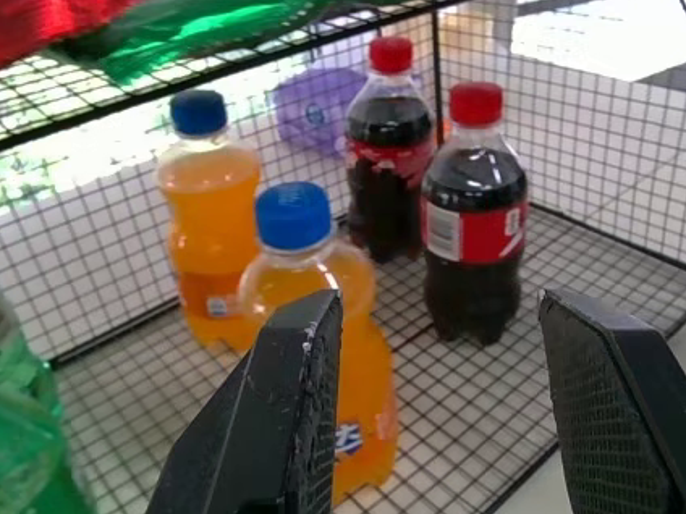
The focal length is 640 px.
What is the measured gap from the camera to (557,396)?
98 millimetres

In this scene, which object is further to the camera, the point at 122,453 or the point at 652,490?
the point at 122,453

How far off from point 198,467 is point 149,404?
339 millimetres

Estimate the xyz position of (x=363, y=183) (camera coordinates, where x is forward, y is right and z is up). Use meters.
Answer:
(0.424, 0.014, 0.049)

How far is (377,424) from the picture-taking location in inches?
11.11

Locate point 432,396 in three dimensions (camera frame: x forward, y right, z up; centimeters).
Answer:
(37.0, 5.3, -8.2)

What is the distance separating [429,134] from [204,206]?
158mm

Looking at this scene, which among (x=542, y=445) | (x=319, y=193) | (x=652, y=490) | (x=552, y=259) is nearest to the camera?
(x=652, y=490)

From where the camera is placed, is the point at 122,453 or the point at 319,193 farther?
the point at 122,453

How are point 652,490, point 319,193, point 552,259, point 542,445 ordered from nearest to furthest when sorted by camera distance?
point 652,490 < point 319,193 < point 542,445 < point 552,259

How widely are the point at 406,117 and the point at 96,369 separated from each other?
0.830ft

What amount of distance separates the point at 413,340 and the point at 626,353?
13.29 inches

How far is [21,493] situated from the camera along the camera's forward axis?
0.657 ft

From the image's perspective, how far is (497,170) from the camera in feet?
1.086

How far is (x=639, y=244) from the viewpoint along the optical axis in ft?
1.508

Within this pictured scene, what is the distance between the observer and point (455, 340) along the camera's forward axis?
40.5cm

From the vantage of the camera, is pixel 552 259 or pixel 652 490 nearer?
pixel 652 490

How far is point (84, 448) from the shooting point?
35.9cm

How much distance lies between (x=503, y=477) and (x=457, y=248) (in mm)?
123

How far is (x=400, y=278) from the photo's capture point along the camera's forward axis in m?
0.453

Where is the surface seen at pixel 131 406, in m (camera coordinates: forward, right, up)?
(0.382, -0.124, -0.089)

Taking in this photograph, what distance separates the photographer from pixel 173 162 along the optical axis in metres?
0.347

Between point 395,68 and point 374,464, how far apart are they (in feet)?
0.777
